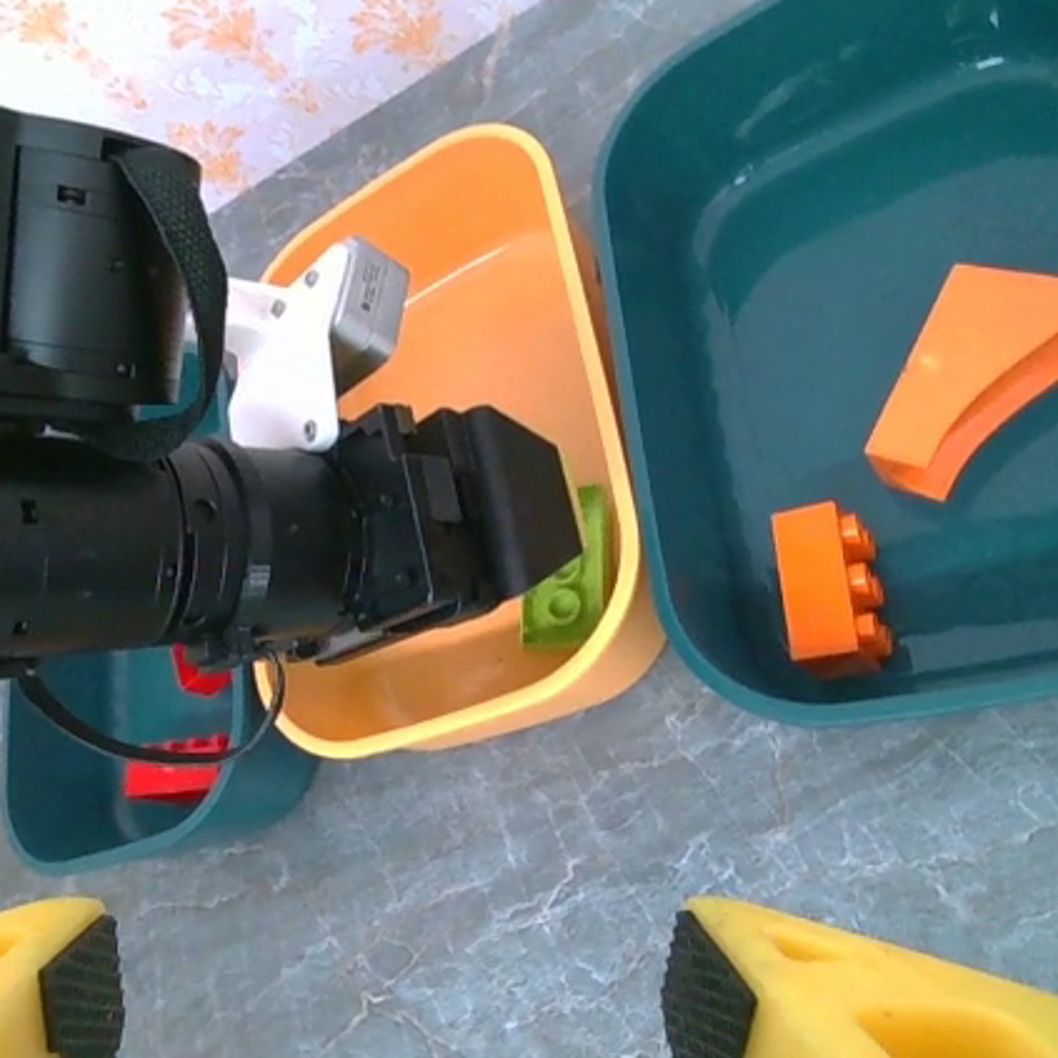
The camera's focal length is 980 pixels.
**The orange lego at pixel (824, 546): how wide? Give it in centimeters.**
2.8 centimeters

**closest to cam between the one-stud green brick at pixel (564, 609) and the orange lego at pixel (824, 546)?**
the orange lego

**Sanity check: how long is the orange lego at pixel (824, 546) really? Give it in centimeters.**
5.2 centimeters

